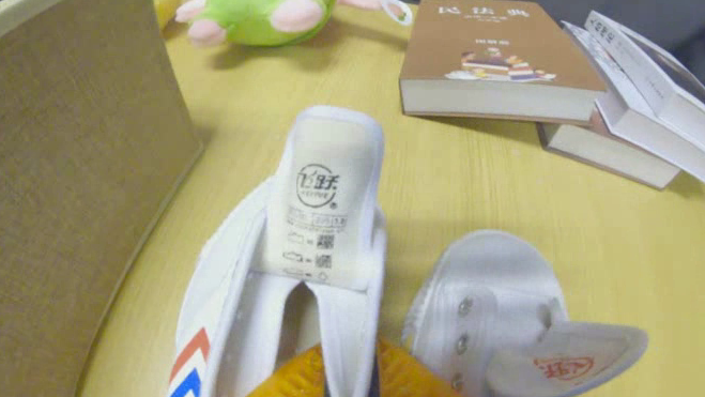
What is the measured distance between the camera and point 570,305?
192mm

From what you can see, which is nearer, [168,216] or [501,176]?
[168,216]

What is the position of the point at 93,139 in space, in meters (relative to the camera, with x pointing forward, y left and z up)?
(0.131, 0.123, 0.034)

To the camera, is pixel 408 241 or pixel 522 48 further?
pixel 522 48

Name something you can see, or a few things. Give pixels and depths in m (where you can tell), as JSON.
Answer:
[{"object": "fabric storage box", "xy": [16, 201]}, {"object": "pale wooden table", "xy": [626, 244], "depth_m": 0.228}, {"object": "green plush toy", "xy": [273, 0], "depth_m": 0.258}]

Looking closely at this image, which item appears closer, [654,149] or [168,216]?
[168,216]

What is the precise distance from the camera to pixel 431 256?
210mm

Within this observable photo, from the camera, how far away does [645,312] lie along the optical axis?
7.38 inches

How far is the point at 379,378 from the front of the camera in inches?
4.23

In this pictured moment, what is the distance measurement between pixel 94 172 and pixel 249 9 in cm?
22.2

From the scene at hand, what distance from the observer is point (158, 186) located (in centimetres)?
19.8

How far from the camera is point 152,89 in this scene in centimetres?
16.6

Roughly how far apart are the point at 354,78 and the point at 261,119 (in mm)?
108

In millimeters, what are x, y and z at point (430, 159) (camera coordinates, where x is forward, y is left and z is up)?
(261, -59, 34)

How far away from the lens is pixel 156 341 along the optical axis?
15.5cm

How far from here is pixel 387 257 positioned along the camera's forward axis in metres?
0.206

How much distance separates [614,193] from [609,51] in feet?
0.739

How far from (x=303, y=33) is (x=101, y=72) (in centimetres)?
23.3
